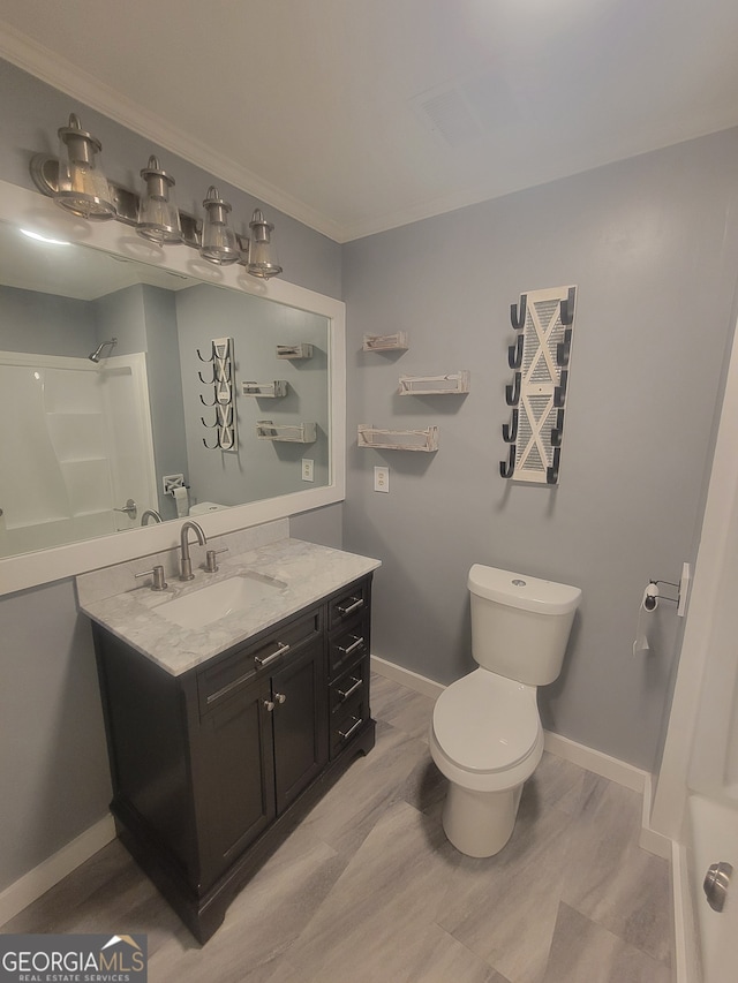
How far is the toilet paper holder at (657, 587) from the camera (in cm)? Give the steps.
Edge pixels: (682, 566), (682, 617)
Actual size: about 18.9 cm
Size in the image = 617 - 566 = 51 px
Focal length: about 410 px
Depth = focal length * actual size / size in the image = 410 * 18.9 / 51 = 151.9 cm
